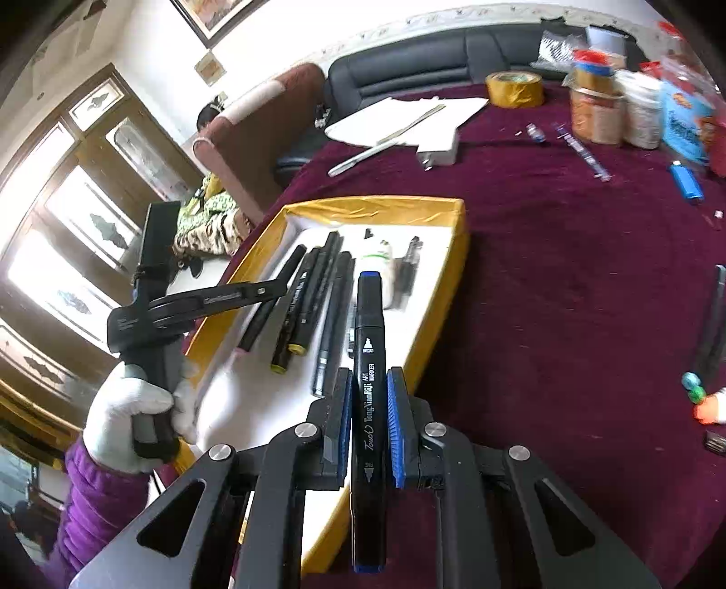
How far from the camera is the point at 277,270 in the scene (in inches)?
12.75

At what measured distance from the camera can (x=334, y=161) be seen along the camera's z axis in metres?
0.43

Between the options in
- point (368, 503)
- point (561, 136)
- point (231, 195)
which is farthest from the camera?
point (231, 195)

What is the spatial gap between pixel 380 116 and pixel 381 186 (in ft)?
0.89

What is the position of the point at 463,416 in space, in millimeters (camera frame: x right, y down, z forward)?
(64, 72, 165)

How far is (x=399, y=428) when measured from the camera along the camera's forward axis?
76 mm

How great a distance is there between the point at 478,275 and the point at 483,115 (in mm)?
341

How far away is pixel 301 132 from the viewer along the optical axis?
131.2 centimetres

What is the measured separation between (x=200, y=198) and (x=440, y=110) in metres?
2.08

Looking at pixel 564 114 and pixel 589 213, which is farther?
pixel 564 114

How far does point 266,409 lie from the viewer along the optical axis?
0.22 metres

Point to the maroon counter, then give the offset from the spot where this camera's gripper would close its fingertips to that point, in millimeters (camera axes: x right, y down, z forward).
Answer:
(567, 281), offset (159, -56, 48)

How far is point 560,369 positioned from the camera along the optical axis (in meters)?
0.15

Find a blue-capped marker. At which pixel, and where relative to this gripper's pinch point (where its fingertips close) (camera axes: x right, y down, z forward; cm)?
[369,363], offset (0.1, -1.3, -1.8)

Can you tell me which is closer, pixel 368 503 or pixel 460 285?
pixel 368 503

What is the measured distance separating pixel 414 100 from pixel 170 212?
0.56 metres

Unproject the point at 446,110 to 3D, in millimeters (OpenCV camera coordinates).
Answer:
(148, -355, 397)

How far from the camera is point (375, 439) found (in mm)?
91

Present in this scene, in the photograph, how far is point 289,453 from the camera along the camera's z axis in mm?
65
